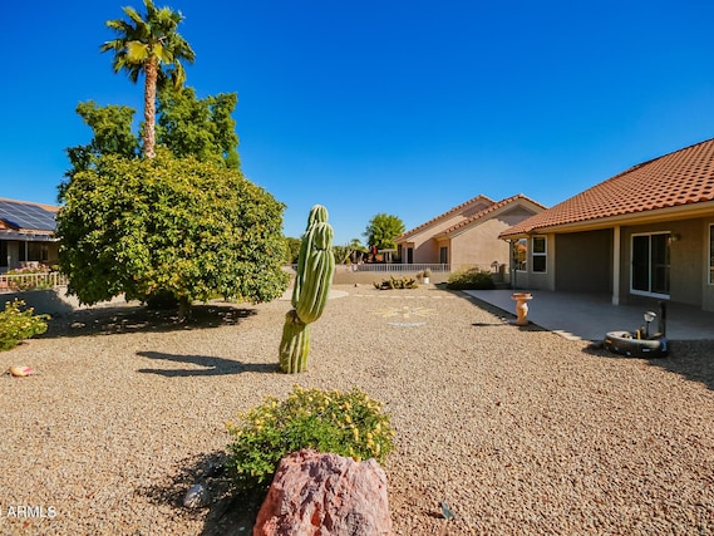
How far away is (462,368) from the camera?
653cm

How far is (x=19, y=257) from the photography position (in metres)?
24.1

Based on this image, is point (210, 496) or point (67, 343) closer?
point (210, 496)

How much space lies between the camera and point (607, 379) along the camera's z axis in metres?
5.69

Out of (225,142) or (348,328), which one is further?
(225,142)

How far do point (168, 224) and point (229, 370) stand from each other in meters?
4.10

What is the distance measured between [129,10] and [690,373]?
20.5 m

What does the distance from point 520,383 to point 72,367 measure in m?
7.42

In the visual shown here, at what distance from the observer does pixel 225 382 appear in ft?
19.8

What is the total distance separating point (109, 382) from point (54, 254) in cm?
2741

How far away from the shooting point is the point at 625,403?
4.81 metres

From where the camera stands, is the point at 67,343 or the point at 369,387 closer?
the point at 369,387

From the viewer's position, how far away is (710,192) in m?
7.96

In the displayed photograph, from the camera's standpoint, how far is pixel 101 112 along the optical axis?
19010 millimetres

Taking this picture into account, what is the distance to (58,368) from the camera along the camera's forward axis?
6959 mm

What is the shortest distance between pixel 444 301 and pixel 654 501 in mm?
12522

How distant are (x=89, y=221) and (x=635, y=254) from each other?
16198 mm

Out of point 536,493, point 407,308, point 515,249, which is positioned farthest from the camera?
point 515,249

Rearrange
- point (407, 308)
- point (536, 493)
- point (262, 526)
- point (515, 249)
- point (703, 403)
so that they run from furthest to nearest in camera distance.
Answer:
point (515, 249), point (407, 308), point (703, 403), point (536, 493), point (262, 526)

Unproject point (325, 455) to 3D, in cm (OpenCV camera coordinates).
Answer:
(-21, 130, 275)

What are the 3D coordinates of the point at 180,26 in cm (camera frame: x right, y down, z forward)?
(-747, -1020, 1704)

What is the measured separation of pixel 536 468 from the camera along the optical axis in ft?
11.3

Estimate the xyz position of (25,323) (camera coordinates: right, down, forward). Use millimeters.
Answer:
(-7069, 1183, 8700)
